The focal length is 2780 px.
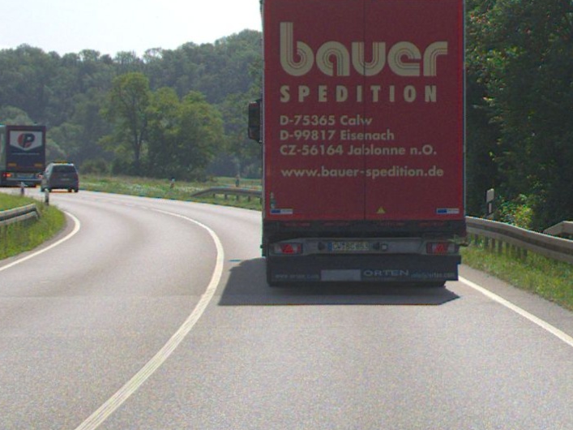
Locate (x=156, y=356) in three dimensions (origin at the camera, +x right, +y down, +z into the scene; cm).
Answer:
(-102, 111, 2202)

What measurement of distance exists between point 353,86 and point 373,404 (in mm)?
16739

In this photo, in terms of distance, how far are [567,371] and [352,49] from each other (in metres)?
14.1

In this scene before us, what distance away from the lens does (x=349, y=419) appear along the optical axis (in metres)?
16.4

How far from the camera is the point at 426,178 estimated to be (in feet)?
112

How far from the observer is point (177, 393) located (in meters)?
18.4

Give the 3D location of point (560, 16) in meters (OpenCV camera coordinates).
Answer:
(6.05, -4.35, 61.08)

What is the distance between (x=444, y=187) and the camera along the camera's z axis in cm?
3403

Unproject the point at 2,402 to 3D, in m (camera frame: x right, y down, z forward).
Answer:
(-1.78, 1.17, 17.62)

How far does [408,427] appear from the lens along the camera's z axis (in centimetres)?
1586

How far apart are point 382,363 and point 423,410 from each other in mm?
4017

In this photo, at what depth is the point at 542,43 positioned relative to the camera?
60372 mm

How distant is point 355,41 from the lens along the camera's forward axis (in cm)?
3396

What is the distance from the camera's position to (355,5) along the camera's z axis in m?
34.0

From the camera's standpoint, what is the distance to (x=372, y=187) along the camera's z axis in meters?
34.0

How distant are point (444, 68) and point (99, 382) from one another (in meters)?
15.4

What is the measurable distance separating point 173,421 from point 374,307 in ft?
43.3
